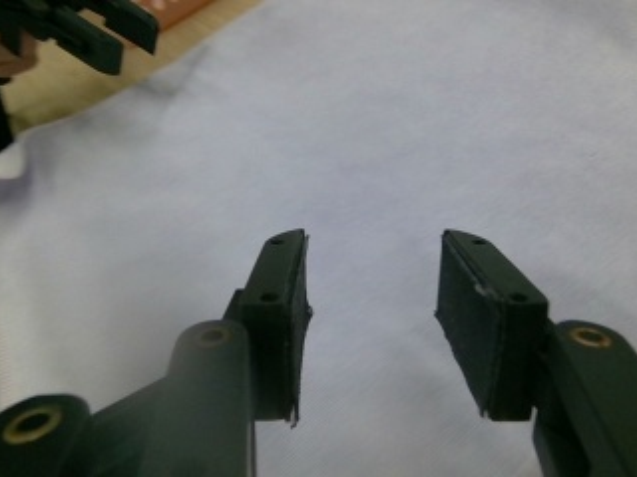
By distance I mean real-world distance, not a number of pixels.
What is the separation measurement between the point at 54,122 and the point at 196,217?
0.731ft

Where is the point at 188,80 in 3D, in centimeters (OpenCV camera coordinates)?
(-10.3, -12.6, 34.6)

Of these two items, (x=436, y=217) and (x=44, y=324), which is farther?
(x=44, y=324)

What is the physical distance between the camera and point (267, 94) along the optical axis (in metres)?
0.298

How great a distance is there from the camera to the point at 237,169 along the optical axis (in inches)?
10.20

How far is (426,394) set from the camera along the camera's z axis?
0.151 meters

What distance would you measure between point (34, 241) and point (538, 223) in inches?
11.65

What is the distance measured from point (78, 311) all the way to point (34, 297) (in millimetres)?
43

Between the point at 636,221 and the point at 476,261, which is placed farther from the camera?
the point at 636,221

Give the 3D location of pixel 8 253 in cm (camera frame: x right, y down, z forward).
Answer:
(-20.1, 1.0, 28.8)

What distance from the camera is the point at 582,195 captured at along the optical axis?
17.8 centimetres

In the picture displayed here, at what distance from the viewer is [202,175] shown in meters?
0.268

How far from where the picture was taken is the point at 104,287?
0.237 meters

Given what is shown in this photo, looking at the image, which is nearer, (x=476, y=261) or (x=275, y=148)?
(x=476, y=261)

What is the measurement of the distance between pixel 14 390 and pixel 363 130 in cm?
22.9

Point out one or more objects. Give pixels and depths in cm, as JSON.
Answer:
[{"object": "towel", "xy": [430, 128], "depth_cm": 22.9}]

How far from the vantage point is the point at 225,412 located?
0.052m

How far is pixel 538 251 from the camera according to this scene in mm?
169
